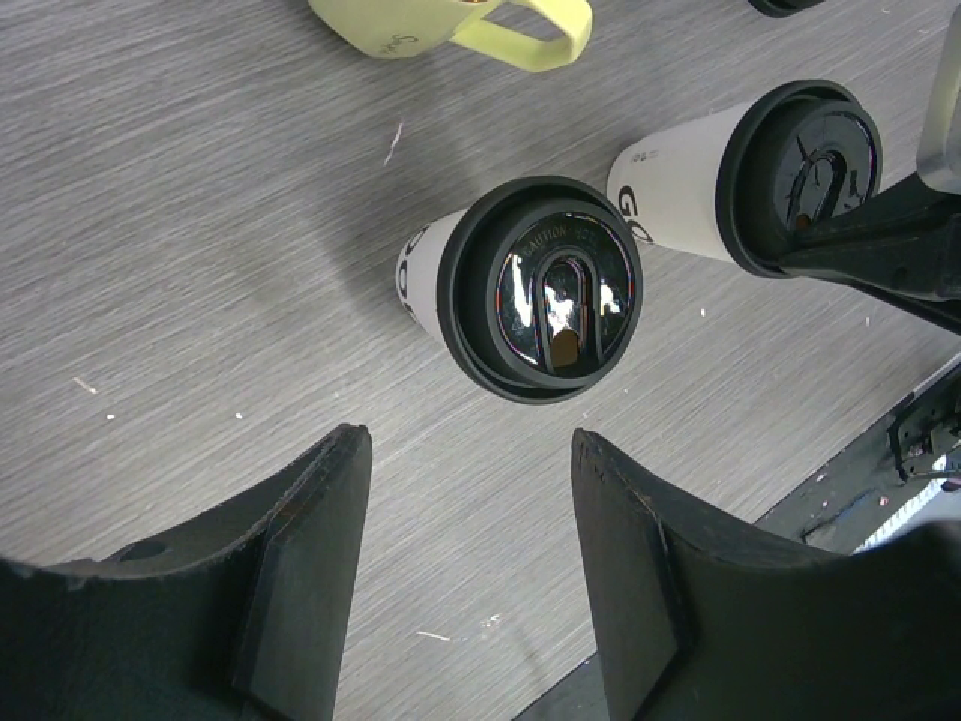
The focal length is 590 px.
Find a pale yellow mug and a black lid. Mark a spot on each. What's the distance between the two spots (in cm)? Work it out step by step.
Pale yellow mug: at (385, 29), depth: about 23.0 cm
Black lid: at (542, 266), depth: about 21.2 cm
Gap in the image plane: about 11.4 cm
Depth gap = 23.0 - 21.2 = 1.8 cm
Total distance = sqrt(gap in the image plane^2 + depth gap^2) = sqrt(11.4^2 + 1.8^2) = 11.5 cm
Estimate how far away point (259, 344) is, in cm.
29.3
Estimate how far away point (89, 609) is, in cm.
4.6
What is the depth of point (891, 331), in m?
0.51
